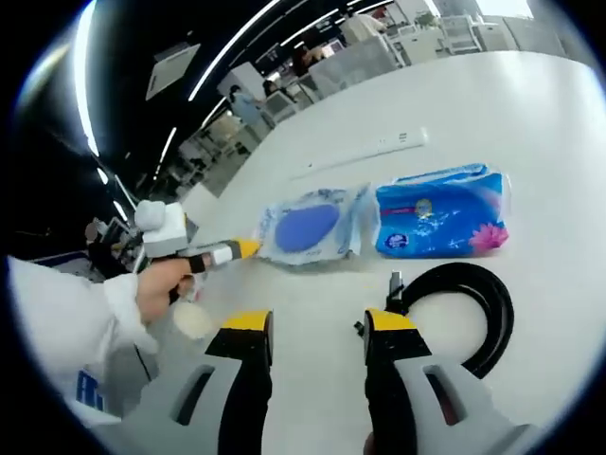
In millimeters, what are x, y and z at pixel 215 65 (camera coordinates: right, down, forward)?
(-2285, -3595, 3147)

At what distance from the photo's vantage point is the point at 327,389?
0.428 feet

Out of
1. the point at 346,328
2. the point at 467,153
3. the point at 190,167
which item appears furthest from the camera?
the point at 190,167

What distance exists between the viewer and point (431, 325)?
12.2 cm

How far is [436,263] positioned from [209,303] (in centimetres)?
36.9

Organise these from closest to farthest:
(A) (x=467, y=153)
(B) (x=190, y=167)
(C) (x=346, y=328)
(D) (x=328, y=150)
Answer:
(C) (x=346, y=328)
(A) (x=467, y=153)
(D) (x=328, y=150)
(B) (x=190, y=167)

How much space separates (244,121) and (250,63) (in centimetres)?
217.4

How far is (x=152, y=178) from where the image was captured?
12.864ft

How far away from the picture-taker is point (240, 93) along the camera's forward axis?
9.382 ft

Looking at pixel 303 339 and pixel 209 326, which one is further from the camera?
pixel 209 326

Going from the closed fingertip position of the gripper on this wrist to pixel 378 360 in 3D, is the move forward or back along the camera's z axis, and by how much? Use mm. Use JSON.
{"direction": "back", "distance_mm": 67}

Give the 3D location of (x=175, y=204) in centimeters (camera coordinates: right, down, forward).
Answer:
(-18.9, -2.4, 22.5)

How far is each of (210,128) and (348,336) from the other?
5.337m

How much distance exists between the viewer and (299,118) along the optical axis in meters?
0.804

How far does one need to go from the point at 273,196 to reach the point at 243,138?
4.277 m

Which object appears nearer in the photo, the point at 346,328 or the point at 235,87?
the point at 346,328

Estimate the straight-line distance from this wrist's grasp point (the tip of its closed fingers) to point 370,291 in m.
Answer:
0.063

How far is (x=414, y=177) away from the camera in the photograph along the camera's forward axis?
8.69 inches

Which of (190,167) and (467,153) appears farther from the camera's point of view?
(190,167)

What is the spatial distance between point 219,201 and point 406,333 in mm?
778

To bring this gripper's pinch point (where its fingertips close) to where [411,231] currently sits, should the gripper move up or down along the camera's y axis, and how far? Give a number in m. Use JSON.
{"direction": "up", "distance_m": 0.046}

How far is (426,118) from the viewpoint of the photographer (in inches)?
11.28

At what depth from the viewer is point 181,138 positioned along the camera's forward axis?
400.2 centimetres

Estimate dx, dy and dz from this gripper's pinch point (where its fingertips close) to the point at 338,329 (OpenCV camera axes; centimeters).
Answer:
(1.1, 4.6, 4.0)

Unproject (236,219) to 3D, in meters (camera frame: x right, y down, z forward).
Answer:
(-0.198, -0.005, 0.482)

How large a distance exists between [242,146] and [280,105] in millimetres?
2098

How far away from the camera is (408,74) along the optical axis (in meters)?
0.491
